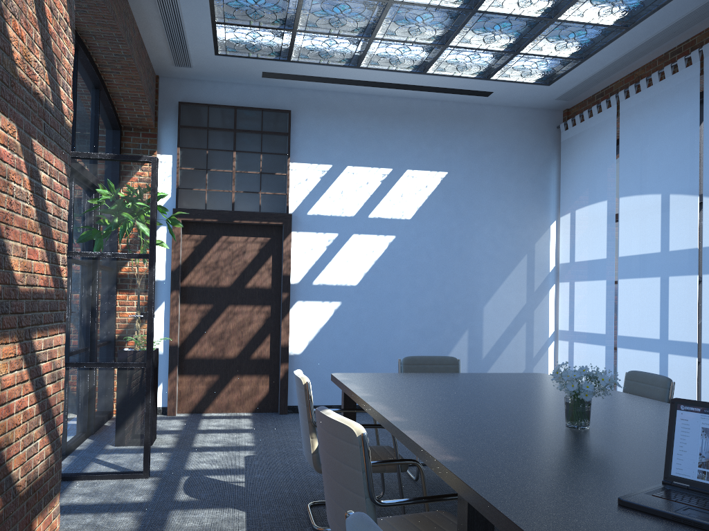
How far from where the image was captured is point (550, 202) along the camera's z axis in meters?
8.17

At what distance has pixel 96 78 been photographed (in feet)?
19.6

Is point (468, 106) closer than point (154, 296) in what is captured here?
No

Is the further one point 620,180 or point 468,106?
point 468,106

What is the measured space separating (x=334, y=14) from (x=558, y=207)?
13.6 ft

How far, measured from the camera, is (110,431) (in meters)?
4.64

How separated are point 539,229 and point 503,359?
1799 millimetres

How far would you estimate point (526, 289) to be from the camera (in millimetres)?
8086

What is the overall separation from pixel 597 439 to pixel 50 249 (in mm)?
2893

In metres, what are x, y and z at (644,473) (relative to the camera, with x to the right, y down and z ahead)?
(0.98, 0.62, 2.07)

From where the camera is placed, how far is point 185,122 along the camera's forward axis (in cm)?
728

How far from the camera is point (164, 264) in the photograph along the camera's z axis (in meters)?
7.26

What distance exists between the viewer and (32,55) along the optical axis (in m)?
2.95

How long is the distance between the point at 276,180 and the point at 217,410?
9.42 ft

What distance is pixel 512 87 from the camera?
24.2 ft

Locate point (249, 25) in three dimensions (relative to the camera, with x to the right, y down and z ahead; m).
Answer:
(-1.01, -2.54, 5.89)

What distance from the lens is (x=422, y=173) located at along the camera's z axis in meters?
7.85

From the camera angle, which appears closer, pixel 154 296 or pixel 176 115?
pixel 154 296

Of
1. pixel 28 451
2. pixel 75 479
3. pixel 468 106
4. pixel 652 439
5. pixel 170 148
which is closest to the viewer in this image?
pixel 652 439

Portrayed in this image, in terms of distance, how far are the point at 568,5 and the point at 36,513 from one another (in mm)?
5522

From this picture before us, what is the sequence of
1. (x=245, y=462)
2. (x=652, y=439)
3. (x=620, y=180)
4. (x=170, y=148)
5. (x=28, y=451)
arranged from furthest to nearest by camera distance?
1. (x=170, y=148)
2. (x=620, y=180)
3. (x=245, y=462)
4. (x=28, y=451)
5. (x=652, y=439)

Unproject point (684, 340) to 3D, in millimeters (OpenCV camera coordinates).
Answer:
(3102, 476, 5768)

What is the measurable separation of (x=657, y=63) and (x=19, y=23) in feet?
19.8
